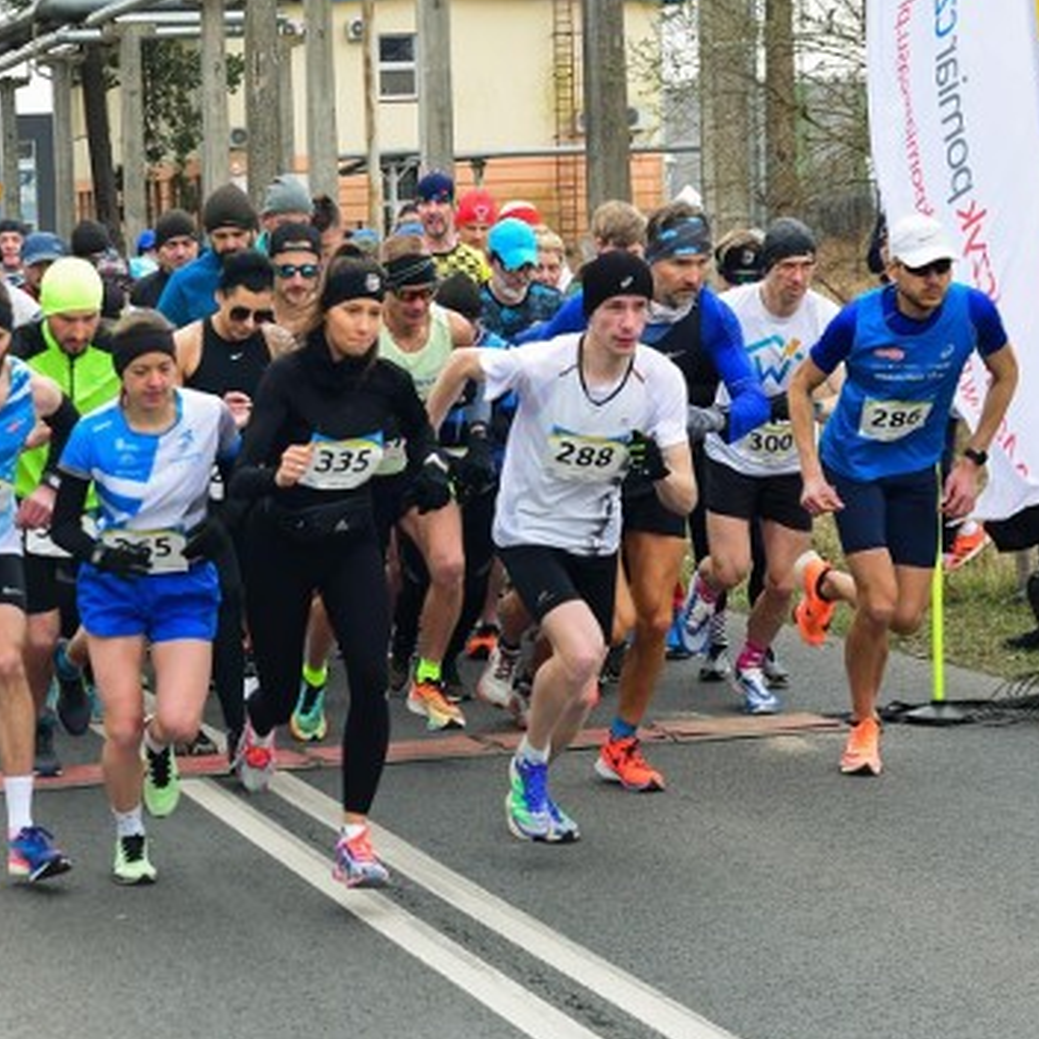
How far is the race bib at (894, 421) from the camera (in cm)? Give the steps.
Opposite edges: (859, 419), (926, 422)
Real size ≈ 25.3 cm
Size in the image = sqrt((926 - 859)^2 + (422 - 419)^2) = 67 px
Focal length ≈ 2710 px
Depth = focal length * real size / size in the image = 2710 * 25.3 / 67 = 1023.3 cm
